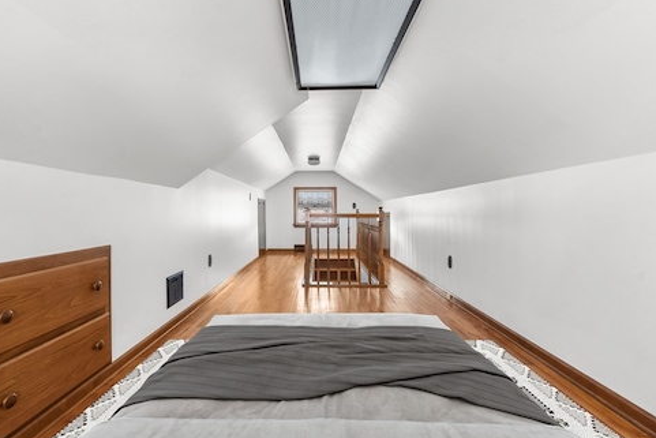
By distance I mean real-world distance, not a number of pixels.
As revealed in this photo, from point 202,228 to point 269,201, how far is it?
462cm

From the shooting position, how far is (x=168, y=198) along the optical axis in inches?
113

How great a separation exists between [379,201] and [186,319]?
609 cm

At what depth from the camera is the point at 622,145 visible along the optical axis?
5.80 feet

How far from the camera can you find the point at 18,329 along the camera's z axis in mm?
1344

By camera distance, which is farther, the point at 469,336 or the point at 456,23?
the point at 469,336

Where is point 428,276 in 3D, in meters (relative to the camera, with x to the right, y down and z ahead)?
(1.48, 0.86, 4.78)

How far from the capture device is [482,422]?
951mm

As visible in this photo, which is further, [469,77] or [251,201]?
[251,201]

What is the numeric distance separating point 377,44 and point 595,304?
2.04 meters

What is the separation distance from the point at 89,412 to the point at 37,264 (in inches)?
34.2

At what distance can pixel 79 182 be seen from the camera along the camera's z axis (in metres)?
1.82

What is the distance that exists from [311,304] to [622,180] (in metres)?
2.89

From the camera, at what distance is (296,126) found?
3918mm

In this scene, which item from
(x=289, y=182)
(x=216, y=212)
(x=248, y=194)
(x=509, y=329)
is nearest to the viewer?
(x=509, y=329)

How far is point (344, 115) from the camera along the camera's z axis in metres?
3.63

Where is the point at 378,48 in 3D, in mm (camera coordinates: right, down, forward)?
(298, -1044, 1992)

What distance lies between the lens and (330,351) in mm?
1298

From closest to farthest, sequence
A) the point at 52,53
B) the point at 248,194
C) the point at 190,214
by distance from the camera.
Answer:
1. the point at 52,53
2. the point at 190,214
3. the point at 248,194

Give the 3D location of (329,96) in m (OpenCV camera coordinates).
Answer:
(0.00, -1.15, 3.01)

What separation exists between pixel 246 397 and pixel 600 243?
2.15 metres

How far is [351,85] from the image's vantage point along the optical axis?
8.46ft

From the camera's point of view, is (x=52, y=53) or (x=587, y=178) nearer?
(x=52, y=53)
